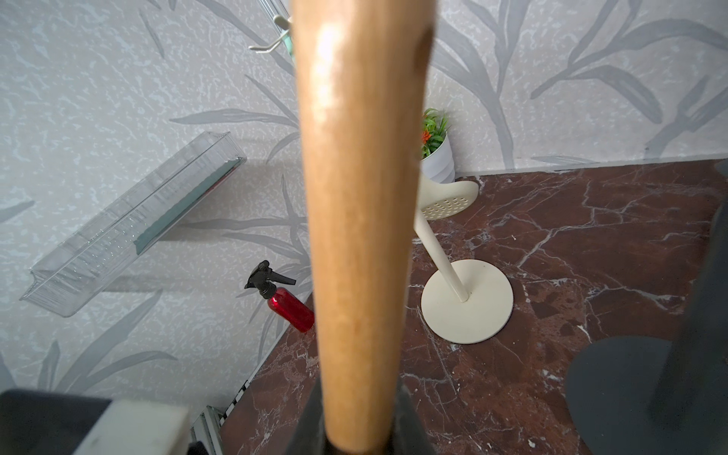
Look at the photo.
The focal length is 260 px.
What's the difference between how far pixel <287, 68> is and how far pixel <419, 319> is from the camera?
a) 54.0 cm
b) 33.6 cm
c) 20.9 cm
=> c
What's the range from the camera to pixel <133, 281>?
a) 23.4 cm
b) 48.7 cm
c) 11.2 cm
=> b
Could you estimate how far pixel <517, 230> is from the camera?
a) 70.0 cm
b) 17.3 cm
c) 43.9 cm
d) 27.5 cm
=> c
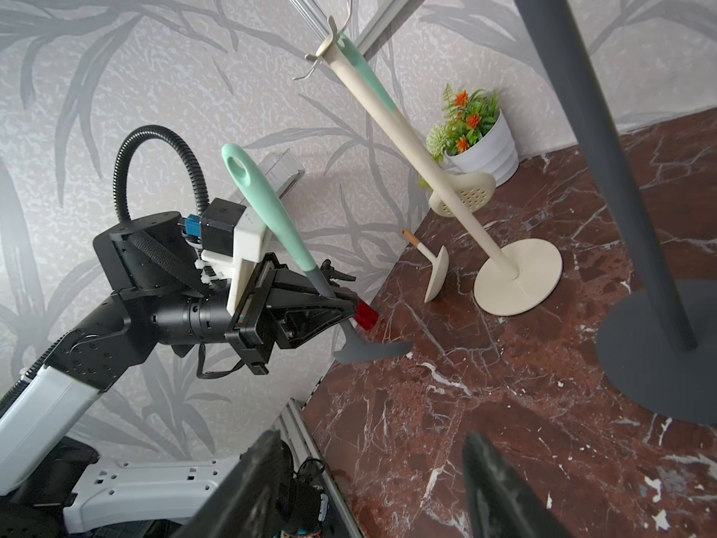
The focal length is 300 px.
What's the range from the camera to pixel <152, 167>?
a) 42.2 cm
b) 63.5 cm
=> b
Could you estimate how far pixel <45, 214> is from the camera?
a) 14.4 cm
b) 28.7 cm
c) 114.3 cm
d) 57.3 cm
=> d
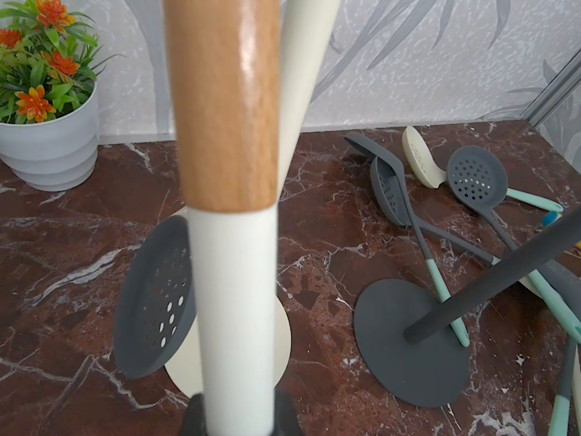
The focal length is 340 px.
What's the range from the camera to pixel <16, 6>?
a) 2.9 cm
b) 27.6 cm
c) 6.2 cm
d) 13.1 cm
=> b
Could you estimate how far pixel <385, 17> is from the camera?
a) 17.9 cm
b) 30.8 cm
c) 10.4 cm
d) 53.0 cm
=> d
